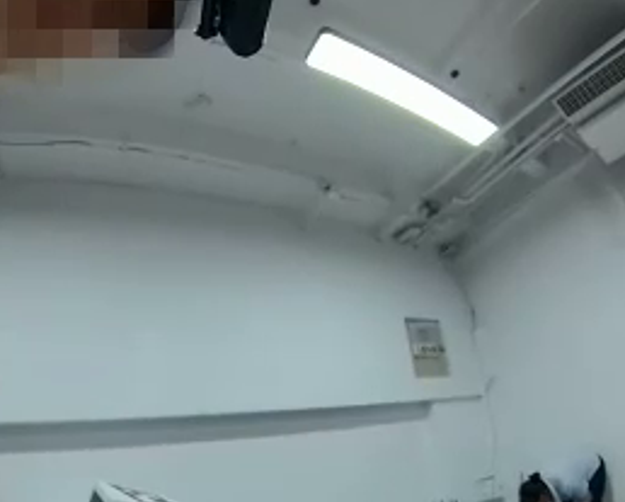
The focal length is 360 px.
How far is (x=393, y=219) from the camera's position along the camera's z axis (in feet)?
10.491

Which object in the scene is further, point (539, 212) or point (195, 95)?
point (539, 212)

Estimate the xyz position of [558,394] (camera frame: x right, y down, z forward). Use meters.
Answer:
(1.981, 1.046, 2.374)

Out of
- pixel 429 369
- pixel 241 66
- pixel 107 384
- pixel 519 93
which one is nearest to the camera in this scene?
pixel 107 384

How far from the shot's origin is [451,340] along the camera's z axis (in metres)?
3.115

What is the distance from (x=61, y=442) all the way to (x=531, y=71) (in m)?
3.792

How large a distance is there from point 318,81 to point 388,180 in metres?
1.085

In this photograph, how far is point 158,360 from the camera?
209.7 cm

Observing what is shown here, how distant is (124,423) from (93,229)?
1271 millimetres

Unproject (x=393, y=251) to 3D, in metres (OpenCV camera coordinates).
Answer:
(0.733, -0.017, 3.345)

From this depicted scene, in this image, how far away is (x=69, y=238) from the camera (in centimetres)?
226.5

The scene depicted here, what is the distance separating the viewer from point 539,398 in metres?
2.511

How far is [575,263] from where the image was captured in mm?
2542

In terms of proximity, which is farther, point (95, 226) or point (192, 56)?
point (95, 226)

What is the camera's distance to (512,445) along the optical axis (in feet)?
8.508

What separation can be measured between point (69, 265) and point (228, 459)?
157.8 cm

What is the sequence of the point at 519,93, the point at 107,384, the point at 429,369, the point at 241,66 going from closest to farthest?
the point at 107,384
the point at 241,66
the point at 519,93
the point at 429,369

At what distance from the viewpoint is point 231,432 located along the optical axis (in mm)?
2079

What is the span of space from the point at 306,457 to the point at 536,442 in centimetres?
197.7

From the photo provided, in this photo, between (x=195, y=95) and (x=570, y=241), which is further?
(x=570, y=241)

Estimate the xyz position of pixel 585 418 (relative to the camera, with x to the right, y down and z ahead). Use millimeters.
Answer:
(2092, 1158, 2119)

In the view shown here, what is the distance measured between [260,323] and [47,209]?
5.386 ft

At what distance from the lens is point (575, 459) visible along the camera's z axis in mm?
1975
